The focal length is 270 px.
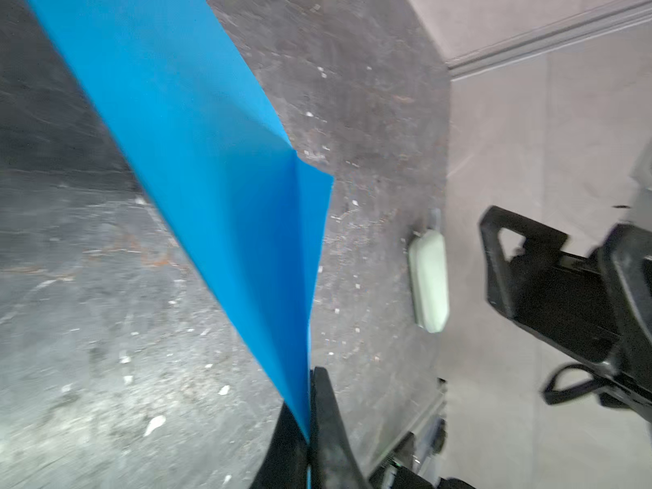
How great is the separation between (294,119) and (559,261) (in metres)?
0.245

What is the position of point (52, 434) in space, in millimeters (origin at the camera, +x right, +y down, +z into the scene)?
(-149, 96, 143)

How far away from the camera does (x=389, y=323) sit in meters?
0.463

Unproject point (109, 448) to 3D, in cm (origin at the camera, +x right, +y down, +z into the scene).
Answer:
(-13.3, 11.7, 16.4)

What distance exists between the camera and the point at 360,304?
0.385 metres

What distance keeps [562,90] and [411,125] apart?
362mm

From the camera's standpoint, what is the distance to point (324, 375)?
9.4cm

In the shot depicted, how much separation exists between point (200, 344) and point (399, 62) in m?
0.469

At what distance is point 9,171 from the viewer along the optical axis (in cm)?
12.2

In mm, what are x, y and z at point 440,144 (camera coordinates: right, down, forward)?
(250, -208, 612)

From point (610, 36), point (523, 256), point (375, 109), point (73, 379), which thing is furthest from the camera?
point (610, 36)

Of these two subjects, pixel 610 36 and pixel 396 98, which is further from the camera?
pixel 610 36

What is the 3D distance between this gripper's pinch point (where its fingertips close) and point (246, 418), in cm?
19.0

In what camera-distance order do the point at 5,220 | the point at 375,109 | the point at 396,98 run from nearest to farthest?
the point at 5,220 < the point at 375,109 < the point at 396,98

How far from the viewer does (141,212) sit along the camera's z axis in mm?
168

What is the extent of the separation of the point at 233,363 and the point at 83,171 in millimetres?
169

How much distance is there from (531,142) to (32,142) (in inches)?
30.88

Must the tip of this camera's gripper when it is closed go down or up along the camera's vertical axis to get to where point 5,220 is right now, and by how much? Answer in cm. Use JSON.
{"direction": "up", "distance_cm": 5.7}

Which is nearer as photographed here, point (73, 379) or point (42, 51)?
point (42, 51)

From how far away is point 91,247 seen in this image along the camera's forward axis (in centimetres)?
15.0

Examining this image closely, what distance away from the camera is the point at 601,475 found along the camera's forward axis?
1.869 feet

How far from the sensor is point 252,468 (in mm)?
254

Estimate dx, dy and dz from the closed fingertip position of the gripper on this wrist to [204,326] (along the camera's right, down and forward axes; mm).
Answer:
(-87, 12, 112)

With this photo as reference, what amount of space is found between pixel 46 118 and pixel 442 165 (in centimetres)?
65.5

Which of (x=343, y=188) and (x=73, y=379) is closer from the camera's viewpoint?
(x=73, y=379)

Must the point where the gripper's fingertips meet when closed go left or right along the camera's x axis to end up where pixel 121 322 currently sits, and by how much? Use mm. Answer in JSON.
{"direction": "left", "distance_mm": 121}

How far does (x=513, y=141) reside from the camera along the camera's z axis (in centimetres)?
63.3
